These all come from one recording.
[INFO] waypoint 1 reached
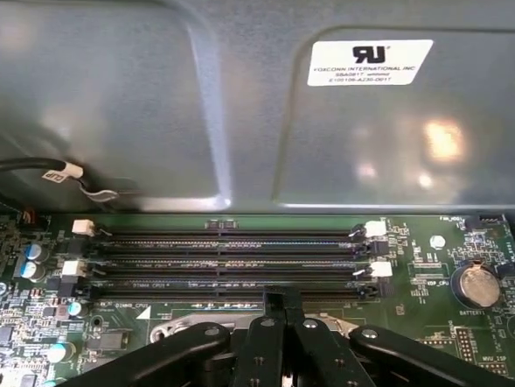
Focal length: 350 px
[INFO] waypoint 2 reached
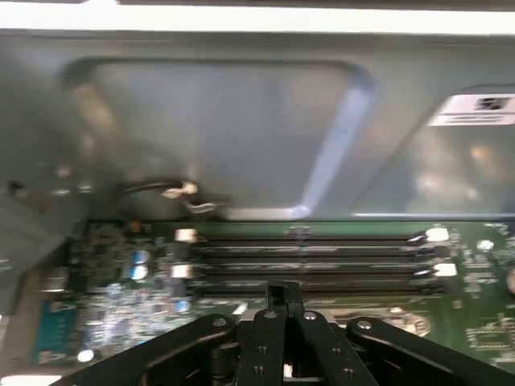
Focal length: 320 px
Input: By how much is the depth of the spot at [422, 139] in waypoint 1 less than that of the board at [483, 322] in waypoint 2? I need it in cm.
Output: 5.5
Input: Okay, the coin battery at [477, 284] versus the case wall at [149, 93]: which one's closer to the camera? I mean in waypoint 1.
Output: case wall
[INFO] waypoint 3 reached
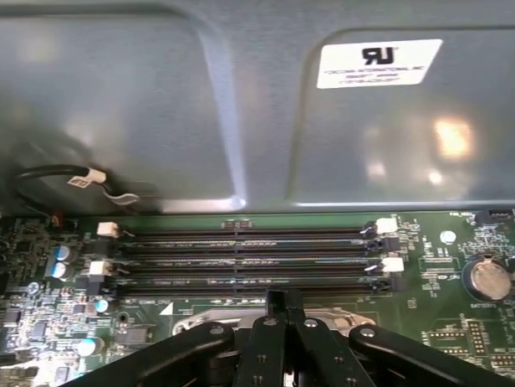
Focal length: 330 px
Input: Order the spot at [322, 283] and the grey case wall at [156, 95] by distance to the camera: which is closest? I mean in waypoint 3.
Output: grey case wall at [156, 95]
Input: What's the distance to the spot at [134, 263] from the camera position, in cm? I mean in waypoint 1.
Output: 17.9
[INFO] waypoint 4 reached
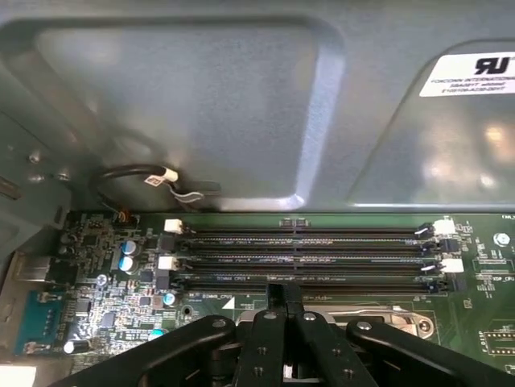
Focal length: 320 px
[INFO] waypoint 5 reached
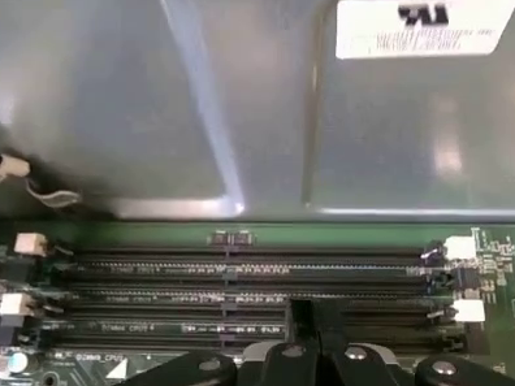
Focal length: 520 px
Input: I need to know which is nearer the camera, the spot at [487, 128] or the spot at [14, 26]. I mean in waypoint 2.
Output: spot at [14, 26]
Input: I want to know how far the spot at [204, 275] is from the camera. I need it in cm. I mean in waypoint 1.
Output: 17.7
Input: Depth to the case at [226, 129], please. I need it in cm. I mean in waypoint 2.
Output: 11.8
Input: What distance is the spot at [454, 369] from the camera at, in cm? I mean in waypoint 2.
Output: 8.0
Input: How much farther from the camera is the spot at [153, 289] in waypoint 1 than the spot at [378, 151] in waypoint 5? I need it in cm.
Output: 3.5
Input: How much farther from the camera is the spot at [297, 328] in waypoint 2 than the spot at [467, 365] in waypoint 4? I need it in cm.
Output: 2.8
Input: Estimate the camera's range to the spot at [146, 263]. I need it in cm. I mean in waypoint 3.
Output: 18.0
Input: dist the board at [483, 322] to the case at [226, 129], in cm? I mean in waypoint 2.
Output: 18.4
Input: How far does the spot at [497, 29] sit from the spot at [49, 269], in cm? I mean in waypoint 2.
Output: 19.8
